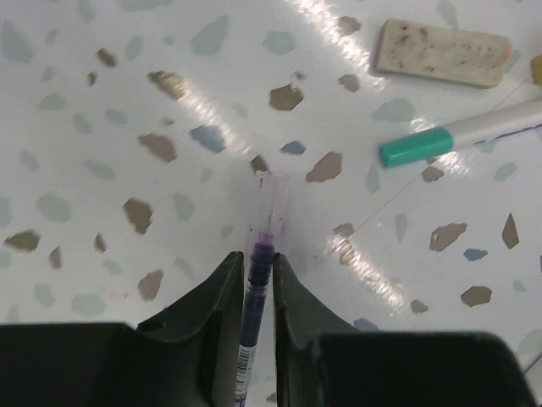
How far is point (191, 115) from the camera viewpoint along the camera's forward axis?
0.531 feet

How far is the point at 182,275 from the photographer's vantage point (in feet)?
0.596

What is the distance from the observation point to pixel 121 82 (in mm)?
160

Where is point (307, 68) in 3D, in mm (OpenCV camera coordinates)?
(15, -65, 155)

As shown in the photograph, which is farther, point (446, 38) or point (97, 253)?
point (97, 253)

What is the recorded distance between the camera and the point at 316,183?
0.548 ft

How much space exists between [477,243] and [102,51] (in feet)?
0.691

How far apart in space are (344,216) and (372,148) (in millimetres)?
37

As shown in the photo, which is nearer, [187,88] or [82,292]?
[187,88]

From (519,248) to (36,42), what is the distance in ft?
0.859

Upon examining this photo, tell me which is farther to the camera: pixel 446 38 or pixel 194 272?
pixel 194 272

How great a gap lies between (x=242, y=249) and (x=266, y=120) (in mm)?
68

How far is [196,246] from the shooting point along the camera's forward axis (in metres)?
0.177

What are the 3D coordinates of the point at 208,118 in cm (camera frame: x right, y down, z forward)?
(-3.3, -4.3, 16.2)

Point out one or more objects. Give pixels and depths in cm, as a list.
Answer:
- tan eraser [443, 54]: 14.1 cm
- teal-tipped white marker [456, 135]: 15.1 cm
- dark blue pen [264, 227]: 17.1 cm

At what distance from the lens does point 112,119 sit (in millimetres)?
164

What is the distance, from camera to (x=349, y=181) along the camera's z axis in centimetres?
16.6

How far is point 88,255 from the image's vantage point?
18.1 centimetres
